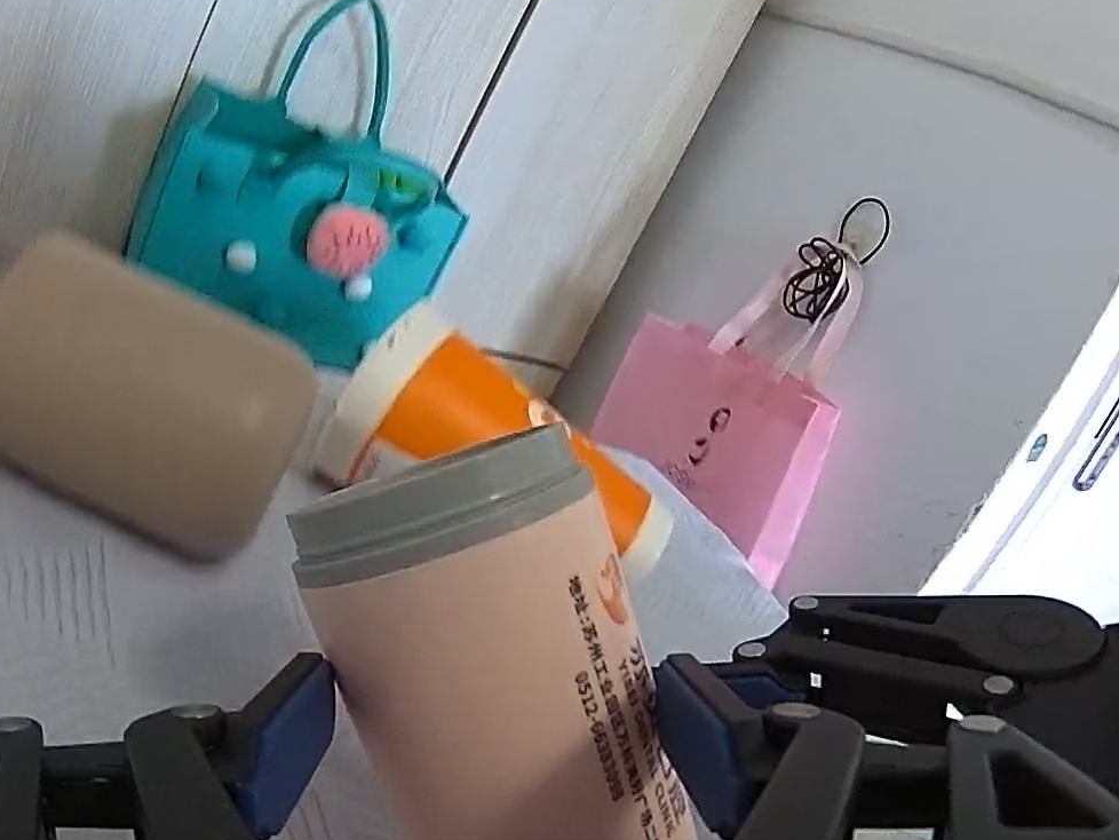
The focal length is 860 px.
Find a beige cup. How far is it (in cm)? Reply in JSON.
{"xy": [461, 587], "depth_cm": 13.0}
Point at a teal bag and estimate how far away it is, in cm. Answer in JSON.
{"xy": [315, 231], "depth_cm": 72.3}
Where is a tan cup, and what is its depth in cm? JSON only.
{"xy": [105, 381], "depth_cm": 23.1}
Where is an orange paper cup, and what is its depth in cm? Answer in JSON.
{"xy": [422, 396], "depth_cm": 31.7}
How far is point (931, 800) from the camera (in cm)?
8.8
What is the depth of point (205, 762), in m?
0.090
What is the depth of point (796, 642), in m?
0.206
